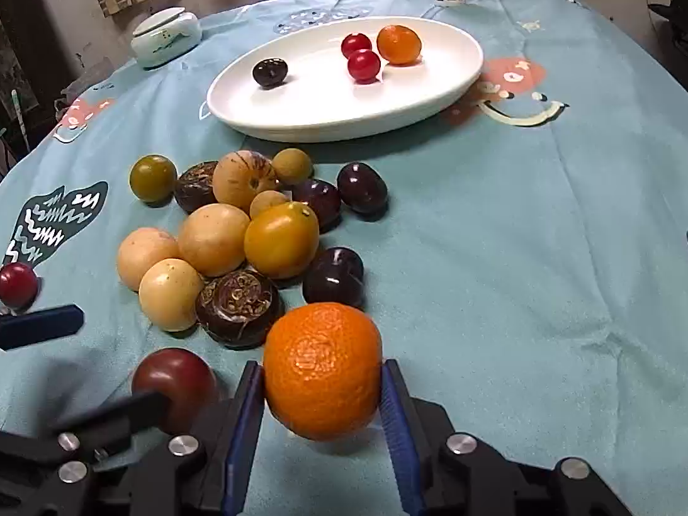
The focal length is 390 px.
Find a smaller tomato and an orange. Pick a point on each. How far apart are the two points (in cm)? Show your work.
Smaller tomato: pixel (362, 63), depth: about 31.0 cm
Orange: pixel (323, 350), depth: about 11.7 cm
Difference across the image: about 21.5 cm
Depth difference = 31.0 - 11.7 = 19.3 cm
Distance = sqrt(difference across the image^2 + depth difference^2) = sqrt(21.5^2 + 19.3^2) = 28.9 cm
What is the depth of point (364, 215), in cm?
22.8
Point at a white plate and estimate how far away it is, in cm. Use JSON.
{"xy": [320, 105], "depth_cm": 31.7}
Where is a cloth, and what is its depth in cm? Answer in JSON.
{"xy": [544, 296], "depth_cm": 16.1}
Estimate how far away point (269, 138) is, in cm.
27.1
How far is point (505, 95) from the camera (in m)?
0.277
